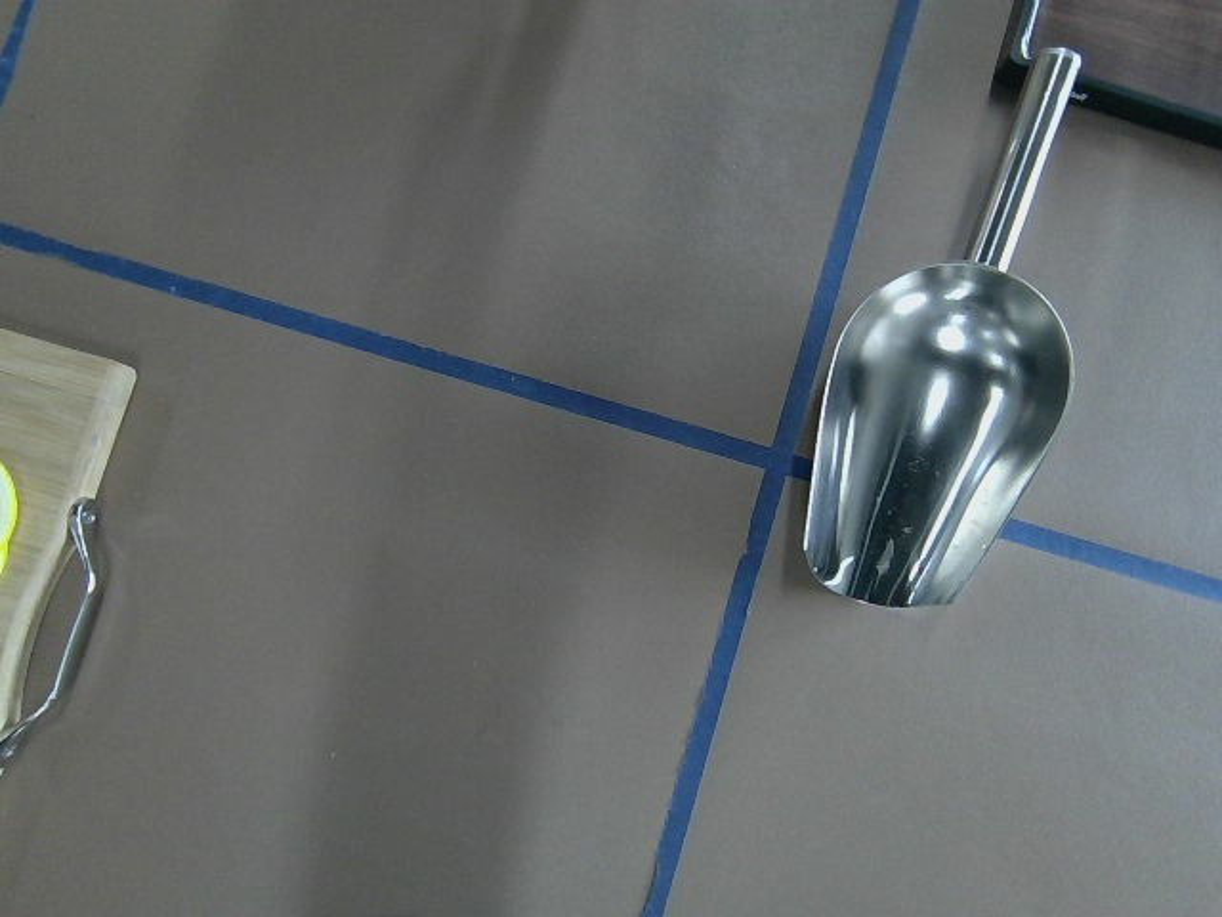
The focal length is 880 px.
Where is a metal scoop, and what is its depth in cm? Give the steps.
Pixel: (951, 363)
Endpoints: (880, 289), (1072, 374)
Span in pixels = sqrt((1072 - 880)**2 + (374 - 289)**2) = 210 px
Actual span ~ 8.5 cm
Depth = focal length * actual span / span in pixels = 880 * 8.5 / 210 = 35.6 cm
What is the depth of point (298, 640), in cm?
39.0
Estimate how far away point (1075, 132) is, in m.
0.412
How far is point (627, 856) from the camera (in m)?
0.381
